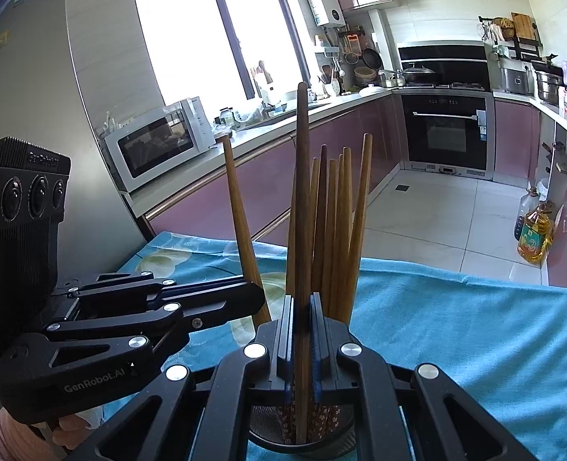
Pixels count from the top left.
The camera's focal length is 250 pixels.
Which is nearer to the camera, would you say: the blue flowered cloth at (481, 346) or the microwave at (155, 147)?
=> The blue flowered cloth is nearer.
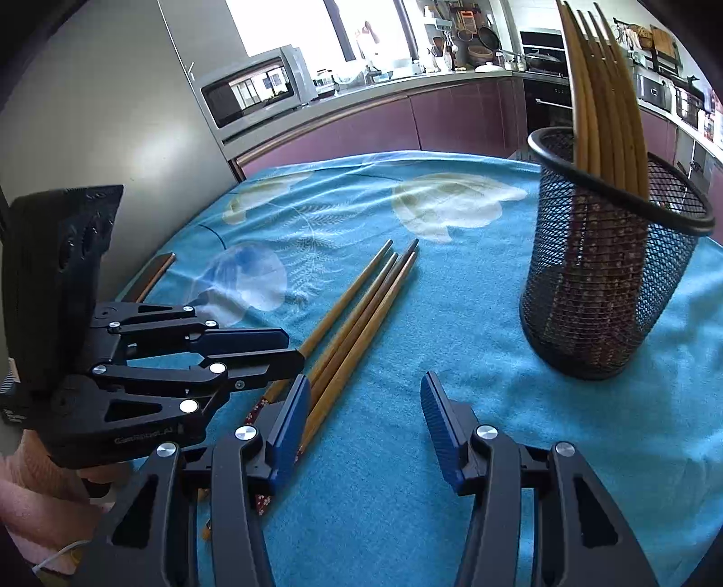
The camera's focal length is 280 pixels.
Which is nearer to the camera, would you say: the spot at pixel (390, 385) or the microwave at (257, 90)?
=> The spot at pixel (390, 385) is nearer.
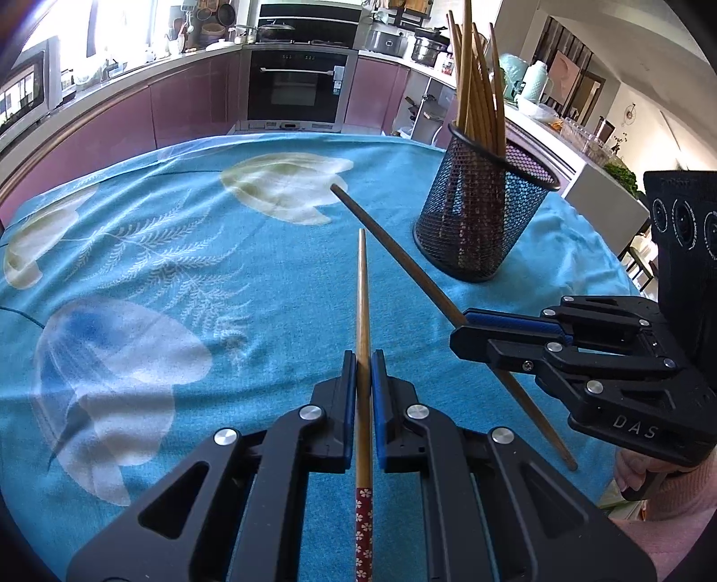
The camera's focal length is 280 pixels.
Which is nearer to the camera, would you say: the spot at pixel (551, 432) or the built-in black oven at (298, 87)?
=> The spot at pixel (551, 432) is nearer.
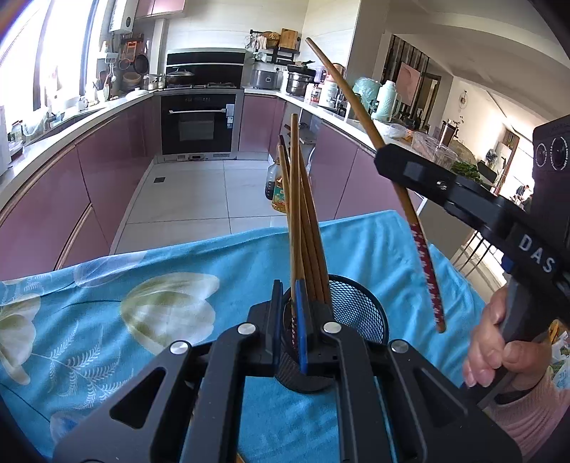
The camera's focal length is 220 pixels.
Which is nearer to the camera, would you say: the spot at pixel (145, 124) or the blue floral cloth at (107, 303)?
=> The blue floral cloth at (107, 303) is nearer.
